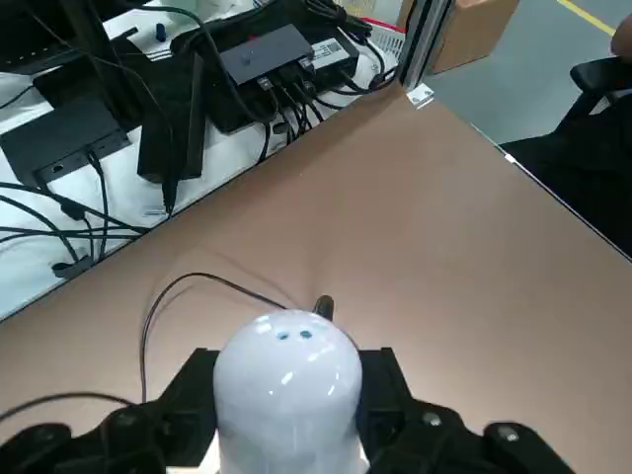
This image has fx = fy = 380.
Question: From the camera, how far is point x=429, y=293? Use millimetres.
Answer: I'd estimate 505 mm.

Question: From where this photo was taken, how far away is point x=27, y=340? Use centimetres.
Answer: Point x=27, y=340 sits about 44.1 cm away.

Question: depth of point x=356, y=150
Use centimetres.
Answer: Close to 59.2 cm.

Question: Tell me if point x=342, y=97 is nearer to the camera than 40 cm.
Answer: nope

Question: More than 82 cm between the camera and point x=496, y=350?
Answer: nope

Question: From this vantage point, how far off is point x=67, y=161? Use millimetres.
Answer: Point x=67, y=161 sits about 526 mm away.

